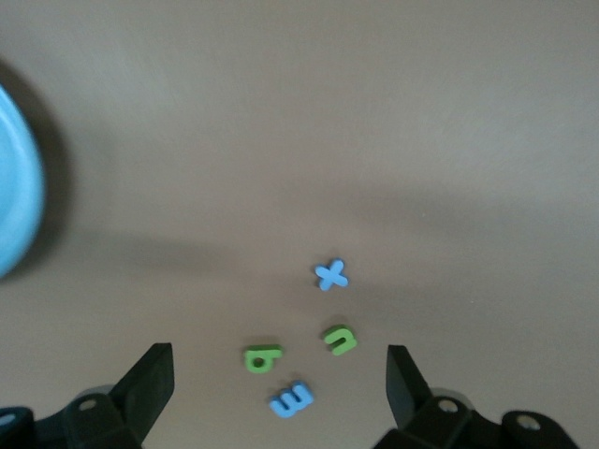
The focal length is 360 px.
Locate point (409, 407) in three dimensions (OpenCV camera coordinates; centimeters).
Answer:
(3.5, 5.9, 11.8)

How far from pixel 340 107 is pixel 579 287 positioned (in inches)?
11.03

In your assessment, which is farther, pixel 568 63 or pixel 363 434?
pixel 363 434

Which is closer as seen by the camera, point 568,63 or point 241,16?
point 241,16

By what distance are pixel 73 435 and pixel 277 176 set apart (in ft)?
0.753

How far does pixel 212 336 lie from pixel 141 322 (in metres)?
0.063

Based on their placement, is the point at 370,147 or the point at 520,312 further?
the point at 520,312

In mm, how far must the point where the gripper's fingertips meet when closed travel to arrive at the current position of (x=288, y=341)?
174

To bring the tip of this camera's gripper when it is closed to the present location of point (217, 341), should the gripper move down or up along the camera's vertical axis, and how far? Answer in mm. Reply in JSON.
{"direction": "down", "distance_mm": 41}

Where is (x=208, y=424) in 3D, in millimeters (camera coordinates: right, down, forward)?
(-91, 190, 349)

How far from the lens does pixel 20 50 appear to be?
26.4 centimetres

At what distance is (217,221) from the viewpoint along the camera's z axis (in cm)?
30.3

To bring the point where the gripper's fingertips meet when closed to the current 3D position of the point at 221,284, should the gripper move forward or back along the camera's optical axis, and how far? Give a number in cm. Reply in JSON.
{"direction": "forward", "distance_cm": 15.2}

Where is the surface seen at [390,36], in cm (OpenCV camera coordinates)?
(6.8, -14.7, 27.7)

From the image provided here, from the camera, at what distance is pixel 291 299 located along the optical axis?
12.72 inches

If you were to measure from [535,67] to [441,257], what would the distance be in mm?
171

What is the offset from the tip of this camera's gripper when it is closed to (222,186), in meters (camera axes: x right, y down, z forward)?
(-0.055, -0.096, 0.132)

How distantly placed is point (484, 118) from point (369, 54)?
0.108m

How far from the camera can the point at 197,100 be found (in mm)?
279

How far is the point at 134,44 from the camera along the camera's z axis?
0.268m

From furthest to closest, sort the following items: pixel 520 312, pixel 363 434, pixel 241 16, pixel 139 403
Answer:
pixel 363 434 → pixel 520 312 → pixel 241 16 → pixel 139 403

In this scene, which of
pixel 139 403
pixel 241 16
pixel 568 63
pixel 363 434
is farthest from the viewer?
pixel 363 434

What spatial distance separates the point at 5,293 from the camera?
30.6 centimetres

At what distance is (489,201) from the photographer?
0.312m

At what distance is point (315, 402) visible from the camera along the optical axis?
0.350 m

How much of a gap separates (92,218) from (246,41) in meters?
0.187

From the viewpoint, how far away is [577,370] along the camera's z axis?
1.177 feet
